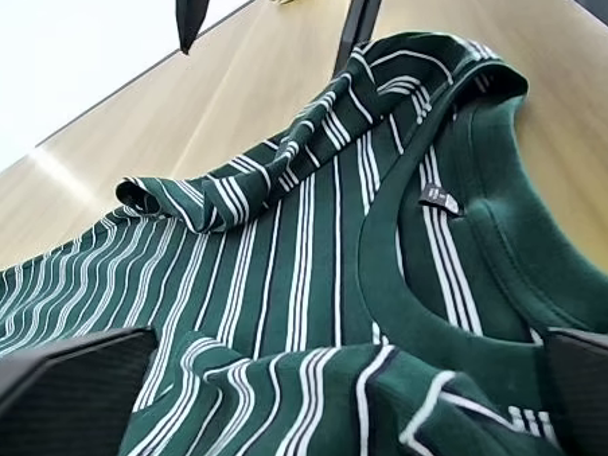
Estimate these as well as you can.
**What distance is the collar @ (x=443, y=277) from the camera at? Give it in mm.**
133

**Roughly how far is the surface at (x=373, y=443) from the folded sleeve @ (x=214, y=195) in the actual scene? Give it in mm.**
172

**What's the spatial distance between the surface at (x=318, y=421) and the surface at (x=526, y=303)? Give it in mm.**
69

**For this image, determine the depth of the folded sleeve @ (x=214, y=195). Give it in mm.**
234

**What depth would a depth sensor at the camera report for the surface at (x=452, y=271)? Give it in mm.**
134

